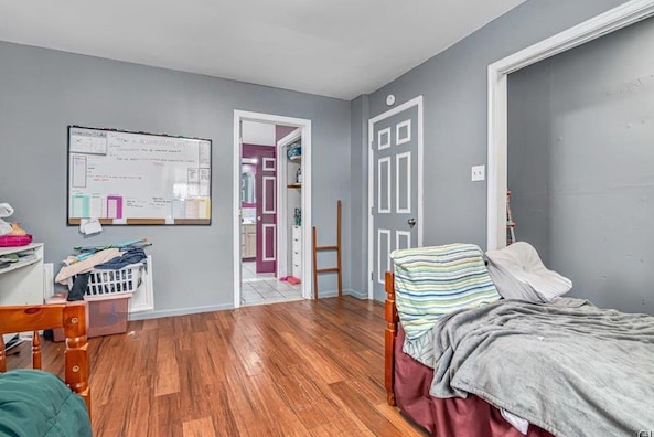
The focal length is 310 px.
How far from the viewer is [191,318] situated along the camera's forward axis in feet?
9.88

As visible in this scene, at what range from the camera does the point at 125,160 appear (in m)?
2.86

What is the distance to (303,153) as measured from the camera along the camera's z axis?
374cm

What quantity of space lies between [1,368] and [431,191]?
2.84 m

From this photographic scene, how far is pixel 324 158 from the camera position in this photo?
3.80 meters

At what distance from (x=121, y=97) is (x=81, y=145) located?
57 cm

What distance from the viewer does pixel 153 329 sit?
272 cm

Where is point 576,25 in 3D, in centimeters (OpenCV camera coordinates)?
(145, -112, 179)

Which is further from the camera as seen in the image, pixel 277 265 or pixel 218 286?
pixel 277 265

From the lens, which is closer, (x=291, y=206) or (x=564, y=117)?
(x=564, y=117)

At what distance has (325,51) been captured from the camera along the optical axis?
271 cm

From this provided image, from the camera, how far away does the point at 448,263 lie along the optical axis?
5.26 feet

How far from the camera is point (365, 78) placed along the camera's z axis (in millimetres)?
3299

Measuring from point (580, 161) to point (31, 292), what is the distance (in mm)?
4476

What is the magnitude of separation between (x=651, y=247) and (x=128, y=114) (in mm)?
4351

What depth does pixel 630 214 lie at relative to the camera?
89.1 inches

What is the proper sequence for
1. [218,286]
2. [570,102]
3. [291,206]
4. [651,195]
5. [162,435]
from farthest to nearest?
[291,206]
[218,286]
[570,102]
[651,195]
[162,435]

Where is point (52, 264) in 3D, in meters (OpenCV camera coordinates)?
(-2.35, 0.39, 2.62)

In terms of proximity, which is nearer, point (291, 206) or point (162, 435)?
point (162, 435)

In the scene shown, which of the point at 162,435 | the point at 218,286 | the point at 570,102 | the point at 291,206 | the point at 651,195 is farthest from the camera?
the point at 291,206

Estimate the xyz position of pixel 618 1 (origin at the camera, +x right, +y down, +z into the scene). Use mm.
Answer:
(1528, -1140, 1615)

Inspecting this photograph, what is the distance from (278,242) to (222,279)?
173 cm

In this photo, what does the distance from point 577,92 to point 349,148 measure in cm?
228
